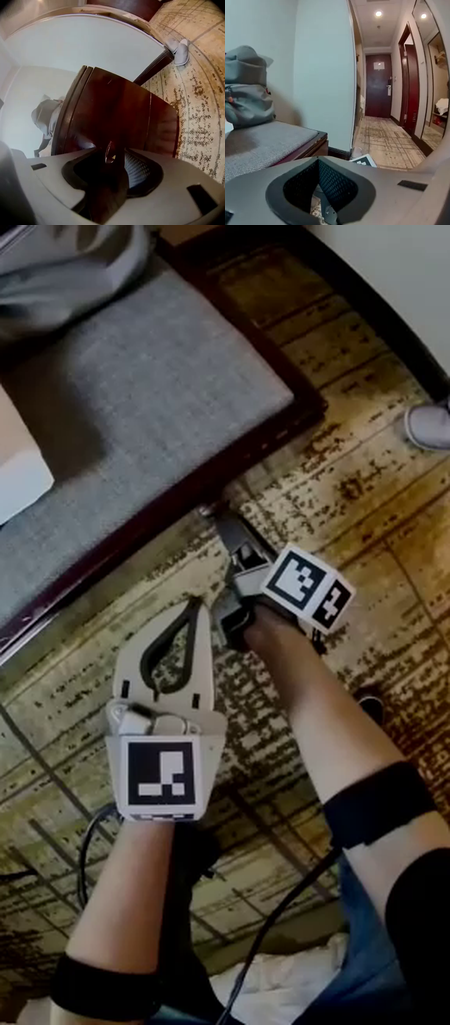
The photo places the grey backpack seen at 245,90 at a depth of 24.0 cm.
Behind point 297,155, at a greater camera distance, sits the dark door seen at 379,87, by 262.1 cm.
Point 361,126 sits 197.2 cm from the camera.
